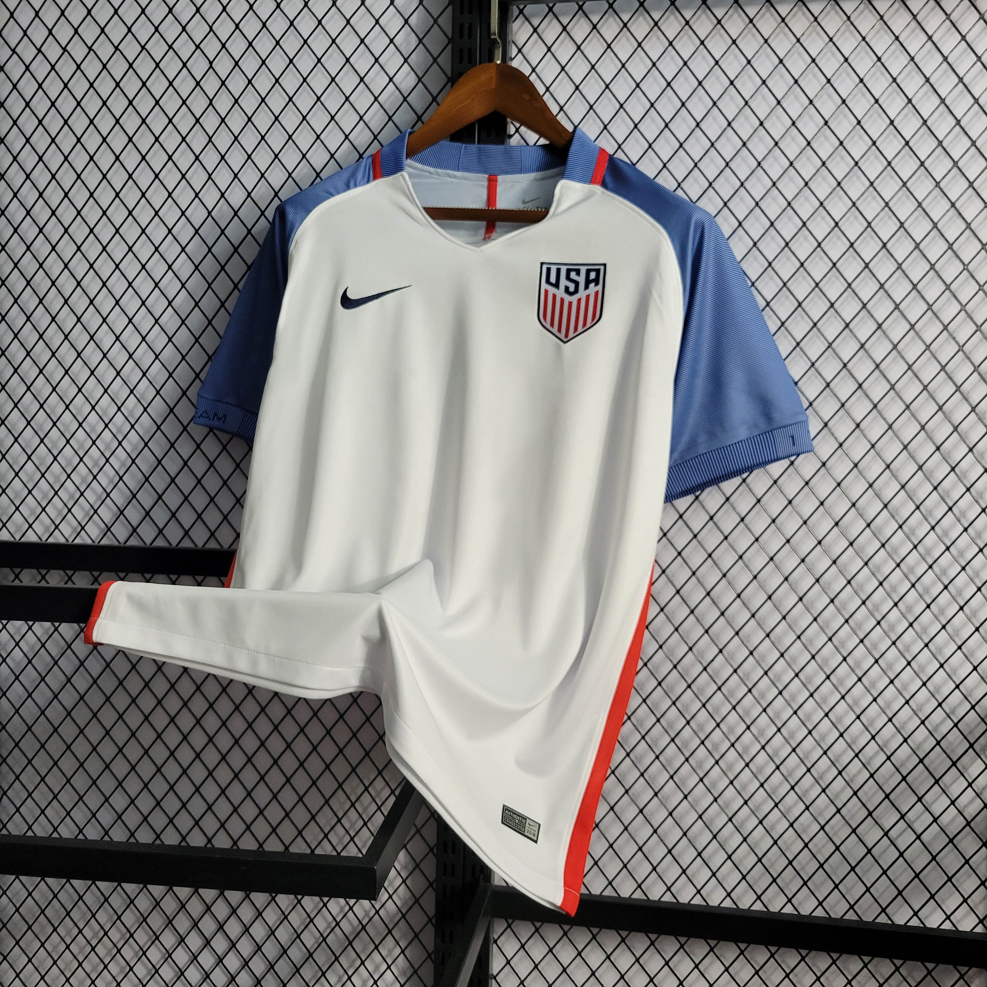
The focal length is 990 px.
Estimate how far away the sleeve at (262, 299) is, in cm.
97.0
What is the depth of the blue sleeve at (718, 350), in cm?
95.0
